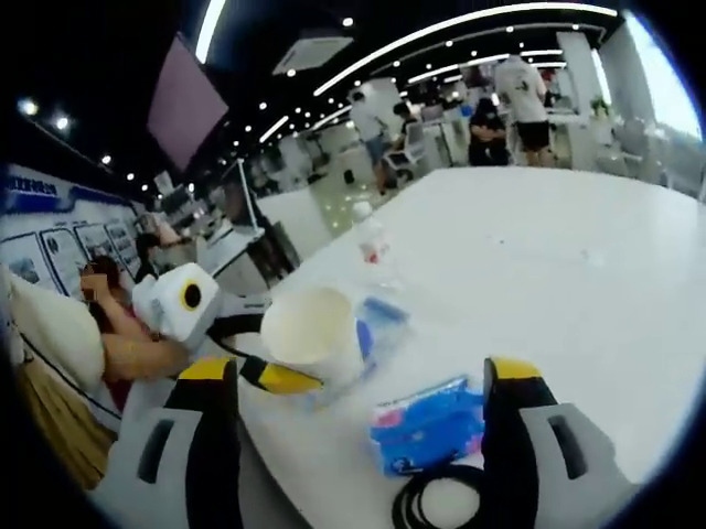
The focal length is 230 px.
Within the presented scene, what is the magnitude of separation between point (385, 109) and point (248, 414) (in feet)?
12.86

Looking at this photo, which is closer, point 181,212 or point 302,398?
point 302,398

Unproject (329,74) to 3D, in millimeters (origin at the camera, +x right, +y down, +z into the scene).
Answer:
(-525, -3472, 3333)

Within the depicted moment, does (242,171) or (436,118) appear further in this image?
(436,118)

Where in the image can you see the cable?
(447, 501)

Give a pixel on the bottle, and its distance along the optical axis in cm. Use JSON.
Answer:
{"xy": [370, 237], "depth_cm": 41.2}

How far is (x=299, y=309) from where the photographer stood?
0.552 ft

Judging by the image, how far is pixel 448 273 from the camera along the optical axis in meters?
0.43

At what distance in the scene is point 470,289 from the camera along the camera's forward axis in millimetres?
371

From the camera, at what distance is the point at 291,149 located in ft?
13.93

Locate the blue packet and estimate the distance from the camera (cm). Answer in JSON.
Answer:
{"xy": [432, 424], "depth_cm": 19.1}

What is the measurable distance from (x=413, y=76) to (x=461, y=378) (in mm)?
5352

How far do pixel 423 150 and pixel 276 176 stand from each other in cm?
297.3

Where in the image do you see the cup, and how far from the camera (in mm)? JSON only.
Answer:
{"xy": [311, 328], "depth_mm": 158}

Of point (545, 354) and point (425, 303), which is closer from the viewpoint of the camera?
point (545, 354)

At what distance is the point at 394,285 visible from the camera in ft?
1.51

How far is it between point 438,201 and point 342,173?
13.725ft

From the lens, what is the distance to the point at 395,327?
346 mm

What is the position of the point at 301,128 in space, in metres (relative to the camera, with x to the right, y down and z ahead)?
(-1.118, -2.649, 4.078)

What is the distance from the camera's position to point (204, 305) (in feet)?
0.61

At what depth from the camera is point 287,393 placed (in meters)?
0.16
